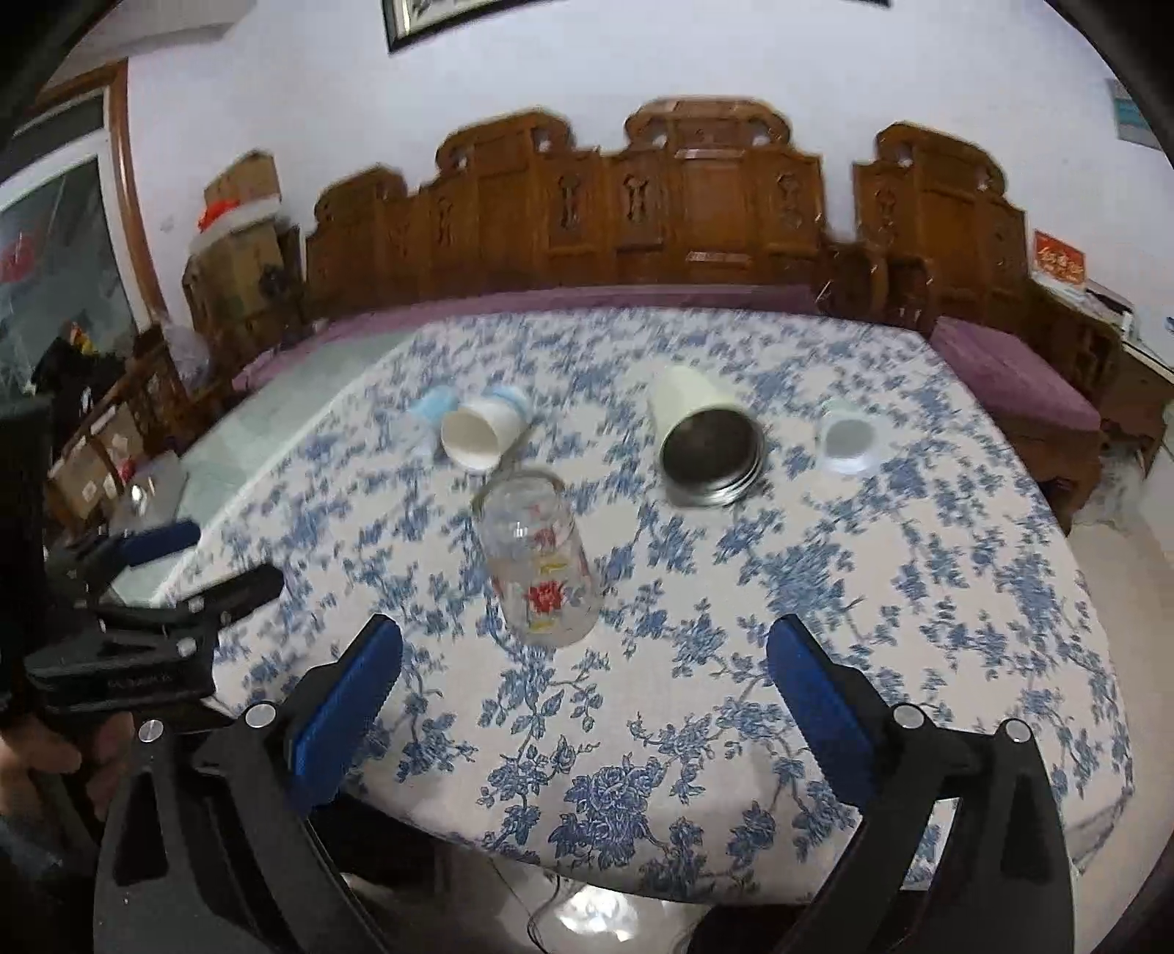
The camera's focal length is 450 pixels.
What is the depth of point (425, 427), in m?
0.451
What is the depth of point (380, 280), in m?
1.568
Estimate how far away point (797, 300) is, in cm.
107.8
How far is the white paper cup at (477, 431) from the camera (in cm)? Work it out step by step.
Physical size ≈ 8.1 cm
Edge pixels: (454, 462), (503, 399)
Apparent size = √((503 - 454)² + (462 - 399)²) = 80 px
Depth = focal length · physical size / apparent size = 450 · 8.1 / 80 = 45.6 cm
